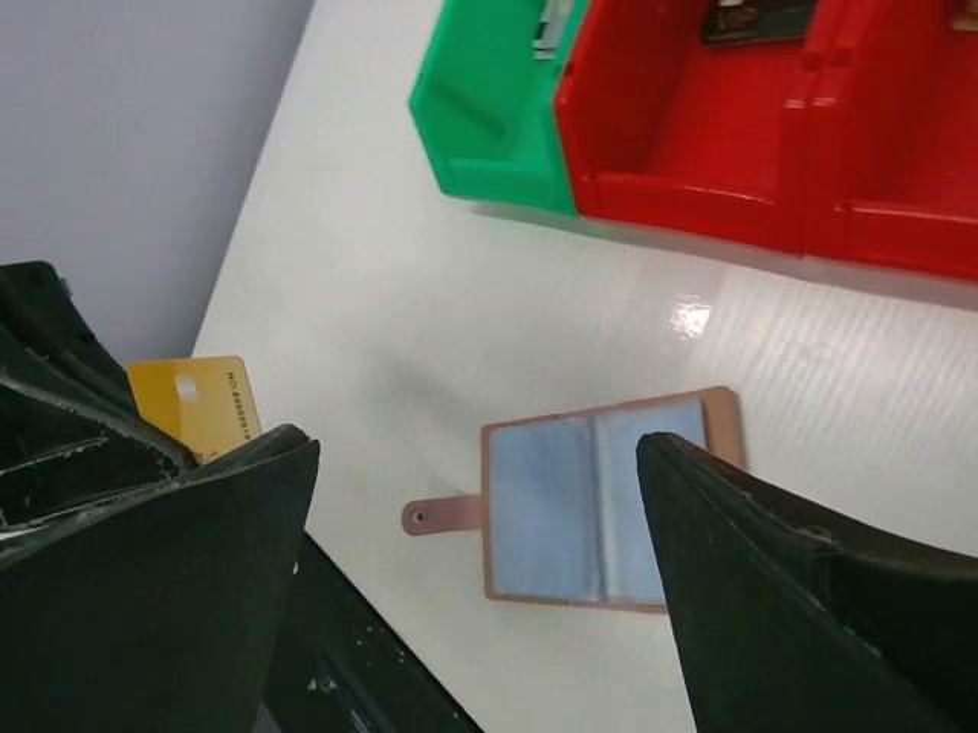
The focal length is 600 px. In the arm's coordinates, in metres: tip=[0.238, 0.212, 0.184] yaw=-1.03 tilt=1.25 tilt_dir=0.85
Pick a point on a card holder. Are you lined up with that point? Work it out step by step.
Card holder: at (604, 501)
Spot straight below the gripper: (734, 475)
Error right in the picture: about -0.066 m
Error up in the picture: about -0.011 m
Picture right, in the arm's axes = (cos(yaw), sin(yaw)) = (cos(-1.03), sin(-1.03)) = (0.515, -0.857)
Picture up, in the arm's axes = (-sin(yaw), cos(yaw)) = (0.857, 0.515)
Move = error right * picture right + error up * picture up = -0.066 * (0.515, -0.857) + (-0.011) * (0.857, 0.515) = (-0.043, 0.051) m
Goal = tip + move = (0.238, 0.212) + (-0.043, 0.051) = (0.195, 0.263) m
Distance to move = sqrt((-0.043)^2 + 0.051^2) = 0.067 m
Lined up (within 0.02 m)? 0.067 >= 0.02, so no
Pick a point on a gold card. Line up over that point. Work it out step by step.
Gold card: at (196, 400)
Spot straight below the gripper: (734, 475)
Error right in the picture: about -0.112 m
Error up in the picture: about 0.019 m
Picture right, in the arm's axes = (cos(yaw), sin(yaw)) = (cos(-1.03), sin(-1.03)) = (0.515, -0.857)
Picture up, in the arm's axes = (-sin(yaw), cos(yaw)) = (0.857, 0.515)
Move = error right * picture right + error up * picture up = -0.112 * (0.515, -0.857) + 0.019 * (0.857, 0.515) = (-0.041, 0.106) m
Goal = tip + move = (0.238, 0.212) + (-0.041, 0.106) = (0.197, 0.318) m
Distance to move = sqrt((-0.041)^2 + 0.106^2) = 0.114 m
Lined up before the move (within 0.02 m)? 0.114 >= 0.02, so no
